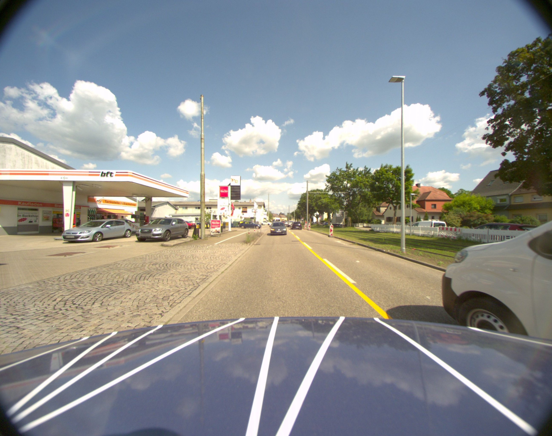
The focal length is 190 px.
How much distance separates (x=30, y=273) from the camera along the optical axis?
603 cm

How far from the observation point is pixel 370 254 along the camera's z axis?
1045cm

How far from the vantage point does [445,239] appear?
669 inches

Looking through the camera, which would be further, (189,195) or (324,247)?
(189,195)

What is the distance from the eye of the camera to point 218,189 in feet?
84.5

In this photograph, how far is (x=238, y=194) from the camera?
84.4 feet

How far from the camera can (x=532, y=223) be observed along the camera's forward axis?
2284cm

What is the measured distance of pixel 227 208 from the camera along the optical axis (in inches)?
1019

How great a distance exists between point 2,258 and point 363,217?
60.7 m

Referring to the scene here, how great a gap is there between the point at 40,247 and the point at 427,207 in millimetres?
54055

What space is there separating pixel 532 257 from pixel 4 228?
118ft

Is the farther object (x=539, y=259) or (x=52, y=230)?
(x=52, y=230)

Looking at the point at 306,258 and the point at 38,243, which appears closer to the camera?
the point at 306,258

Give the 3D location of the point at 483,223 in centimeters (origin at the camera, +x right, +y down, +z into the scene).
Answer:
(2684, 38, 2514)

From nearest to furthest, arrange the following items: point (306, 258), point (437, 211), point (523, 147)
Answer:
point (306, 258)
point (523, 147)
point (437, 211)

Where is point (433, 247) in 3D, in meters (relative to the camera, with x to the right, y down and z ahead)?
(10.89, 1.89, 13.45)

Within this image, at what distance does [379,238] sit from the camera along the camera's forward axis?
2082 cm

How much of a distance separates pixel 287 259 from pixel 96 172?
1522 centimetres

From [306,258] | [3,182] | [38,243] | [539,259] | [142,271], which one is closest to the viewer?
[142,271]

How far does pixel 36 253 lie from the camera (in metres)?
9.34

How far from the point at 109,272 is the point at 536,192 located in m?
22.0

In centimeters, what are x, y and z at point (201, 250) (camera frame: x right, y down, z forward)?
(-413, 166, 1067)

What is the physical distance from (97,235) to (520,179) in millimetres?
27049
